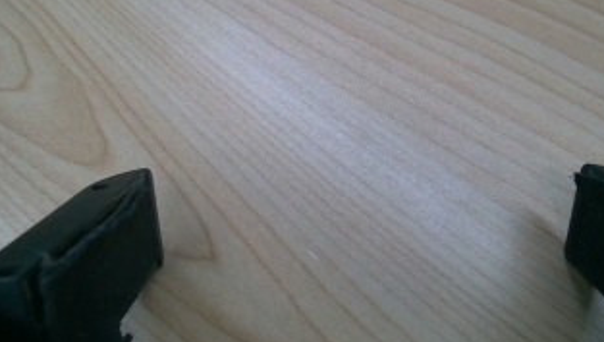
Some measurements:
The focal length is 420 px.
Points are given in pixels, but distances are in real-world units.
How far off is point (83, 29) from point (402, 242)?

0.116m

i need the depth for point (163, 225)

0.107m

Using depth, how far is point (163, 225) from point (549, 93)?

0.112m

